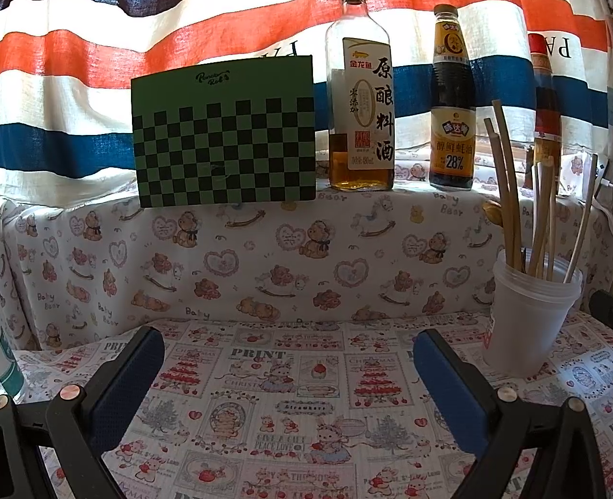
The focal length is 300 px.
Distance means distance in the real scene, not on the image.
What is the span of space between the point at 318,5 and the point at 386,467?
17.94 inches

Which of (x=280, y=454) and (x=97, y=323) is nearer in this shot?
(x=280, y=454)

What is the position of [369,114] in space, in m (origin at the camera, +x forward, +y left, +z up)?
(0.270, -0.064, 0.133)

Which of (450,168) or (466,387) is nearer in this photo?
(466,387)

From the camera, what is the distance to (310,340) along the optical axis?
30.0cm

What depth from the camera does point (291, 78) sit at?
22.1cm

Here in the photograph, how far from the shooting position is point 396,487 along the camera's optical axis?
0.136 m

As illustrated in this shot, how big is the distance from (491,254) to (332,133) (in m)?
0.235

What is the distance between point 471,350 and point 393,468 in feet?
0.544

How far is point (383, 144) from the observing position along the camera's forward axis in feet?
0.941

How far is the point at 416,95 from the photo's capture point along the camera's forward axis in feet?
1.021

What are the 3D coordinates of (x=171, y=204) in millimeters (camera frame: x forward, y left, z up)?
(260, 129, 43)

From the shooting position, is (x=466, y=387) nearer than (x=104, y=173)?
Yes

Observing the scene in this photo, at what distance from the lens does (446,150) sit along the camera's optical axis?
12.20 inches

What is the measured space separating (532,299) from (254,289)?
267mm

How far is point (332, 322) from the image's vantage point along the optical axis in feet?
1.086

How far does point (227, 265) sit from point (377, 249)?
0.506 ft

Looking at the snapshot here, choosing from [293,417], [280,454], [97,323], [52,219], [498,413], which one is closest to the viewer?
[498,413]

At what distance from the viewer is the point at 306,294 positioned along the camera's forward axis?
1.028 feet

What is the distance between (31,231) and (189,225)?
0.863ft

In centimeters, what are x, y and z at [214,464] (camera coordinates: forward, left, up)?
(15.3, 5.9, -14.5)

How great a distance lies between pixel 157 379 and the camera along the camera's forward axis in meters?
0.228

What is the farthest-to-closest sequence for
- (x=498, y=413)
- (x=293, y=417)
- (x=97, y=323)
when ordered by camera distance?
(x=97, y=323)
(x=293, y=417)
(x=498, y=413)
